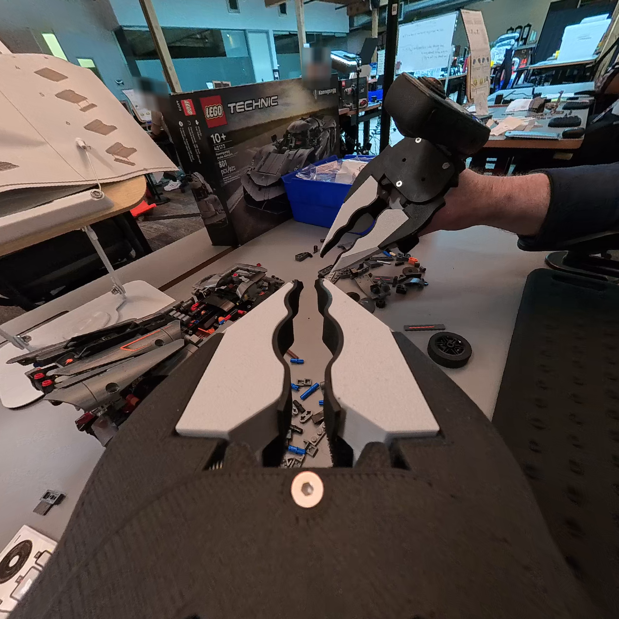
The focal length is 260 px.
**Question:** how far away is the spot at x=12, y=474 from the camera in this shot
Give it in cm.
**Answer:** 25 cm.

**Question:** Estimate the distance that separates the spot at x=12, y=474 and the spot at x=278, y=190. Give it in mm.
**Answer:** 586 mm.

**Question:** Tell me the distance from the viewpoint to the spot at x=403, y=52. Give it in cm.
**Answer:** 435 cm.

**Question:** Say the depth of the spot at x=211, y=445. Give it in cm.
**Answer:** 6 cm.

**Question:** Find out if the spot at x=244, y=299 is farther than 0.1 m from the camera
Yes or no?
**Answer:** Yes.

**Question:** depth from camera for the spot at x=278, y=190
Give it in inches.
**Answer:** 23 in.

